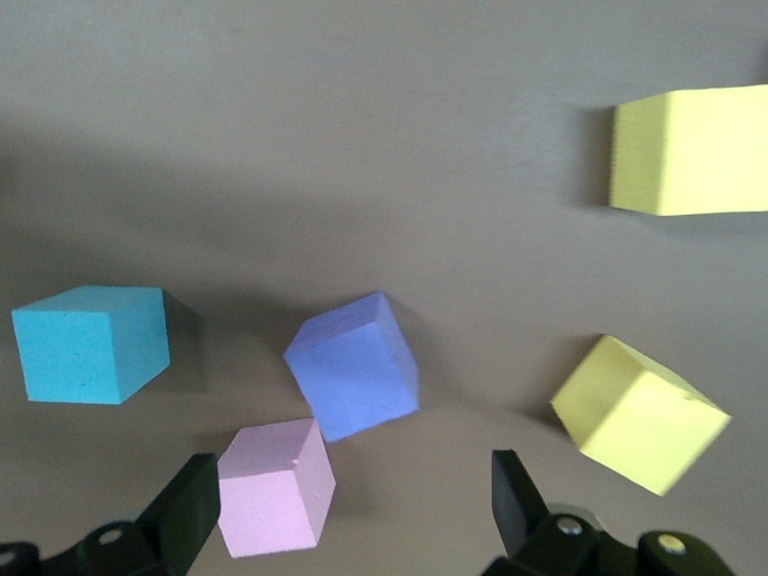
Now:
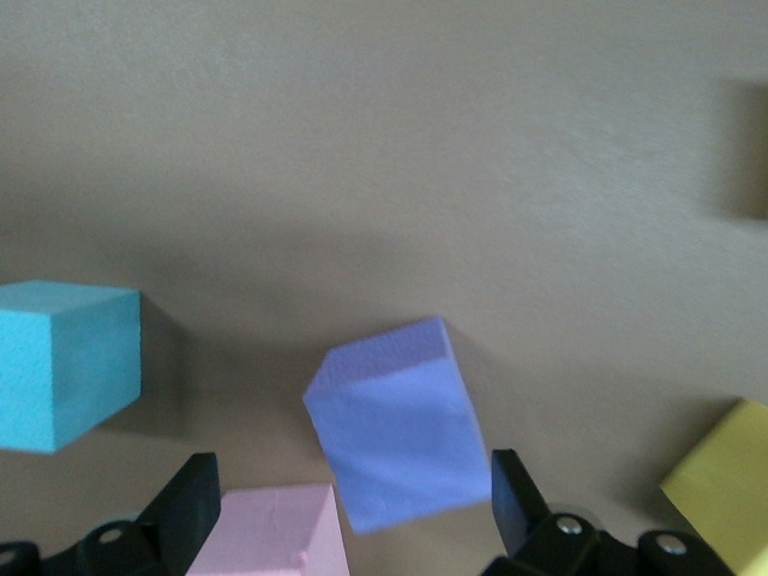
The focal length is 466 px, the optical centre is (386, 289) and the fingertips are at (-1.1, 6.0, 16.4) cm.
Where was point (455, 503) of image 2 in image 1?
[391, 417]
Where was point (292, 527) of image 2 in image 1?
[287, 445]
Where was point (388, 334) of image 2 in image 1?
[344, 307]
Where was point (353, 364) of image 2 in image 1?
[316, 330]
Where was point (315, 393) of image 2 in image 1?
[292, 352]
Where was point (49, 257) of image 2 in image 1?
[92, 267]
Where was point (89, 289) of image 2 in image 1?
[125, 290]
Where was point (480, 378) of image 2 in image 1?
[416, 333]
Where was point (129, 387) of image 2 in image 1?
[161, 358]
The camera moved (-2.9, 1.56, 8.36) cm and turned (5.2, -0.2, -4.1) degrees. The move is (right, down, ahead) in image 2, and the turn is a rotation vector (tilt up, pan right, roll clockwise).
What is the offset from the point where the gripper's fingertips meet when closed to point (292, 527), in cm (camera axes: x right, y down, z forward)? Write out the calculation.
Same point in image 1: (287, 445)
Lens distortion: small
With the camera's turn undone = (287, 445) rotated by (-5.2, 0.2, 4.1) degrees = (272, 486)
Shift in y = 486 - 527 = -41 px
Pixels from centre = 486 - 289 = 197 px
Depth = (focal length * move down - pixels from centre * move ahead) / shift = (466 * 1.56 - 197 * 8.36) / (-41) = (726.96 - 1646.92) / (-41) = -919.96 / (-41) = 22.4 cm
Right of the camera = (x - centre x) * depth / focal length = (292 - 386) * 22.4 / 466 = -4.5 cm
Down from the camera = (y - centre y) * depth / focal length = (527 - 289) * 22.4 / 466 = 11.4 cm
Offset = (right, down, depth) - fingertips = (-4.5, 11.4, 22.4) - (-1.1, 6.0, 16.4) = (-3.4, 5.4, 6.0) cm
If I closed now, would that point be between the fingertips? no
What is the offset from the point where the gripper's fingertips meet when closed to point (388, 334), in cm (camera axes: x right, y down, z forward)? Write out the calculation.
Same point in image 1: (344, 307)
Lens distortion: small
With the camera's turn undone = (344, 307) rotated by (-5.2, 0.2, 4.1) degrees = (343, 347)
Shift in x = 343 - 388 = -45 px
Pixels from centre = 343 - 386 = -43 px
Depth = (focal length * move right - pixels from centre * move ahead) / shift = (466 * (-2.9) - (-43) * 8.36) / (-45) = (-1351.4 - (-359.48)) / (-45) = -991.92 / (-45) = 22.0 cm
Right of the camera = (x - centre x) * depth / focal length = (388 - 386) * 22.0 / 466 = 0.1 cm
Down from the camera = (y - centre y) * depth / focal length = (334 - 289) * 22.0 / 466 = 2.1 cm
Offset = (right, down, depth) - fingertips = (0.1, 2.1, 22.0) - (-1.1, 6.0, 16.4) = (1.2, -3.9, 5.6) cm
If I closed now, would that point be between the fingertips? no
